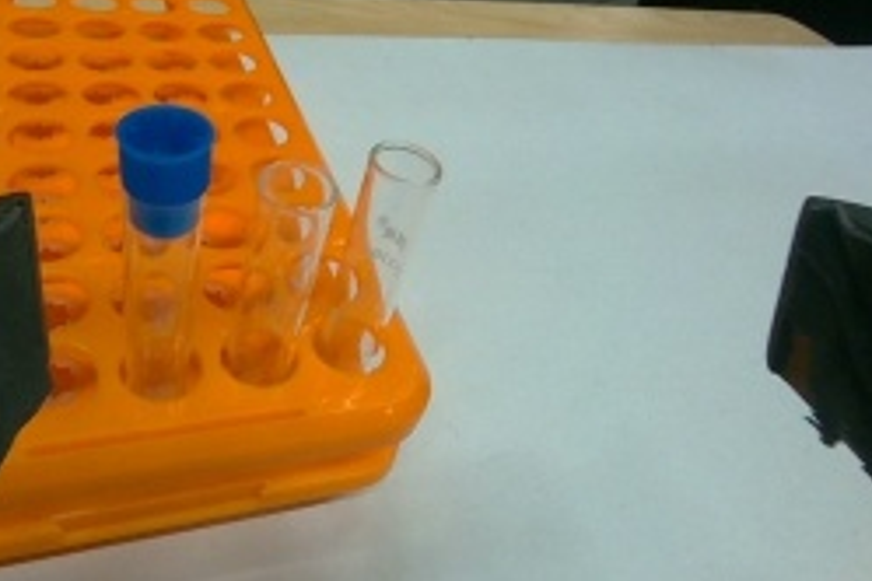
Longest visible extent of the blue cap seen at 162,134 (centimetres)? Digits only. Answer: 2.3
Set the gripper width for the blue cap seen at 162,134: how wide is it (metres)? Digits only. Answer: 0.014
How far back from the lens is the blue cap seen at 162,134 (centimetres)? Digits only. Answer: 13.0
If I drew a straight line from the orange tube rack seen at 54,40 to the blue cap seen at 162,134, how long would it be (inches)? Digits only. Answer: 6.3
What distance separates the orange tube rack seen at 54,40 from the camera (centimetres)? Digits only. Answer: 26.8
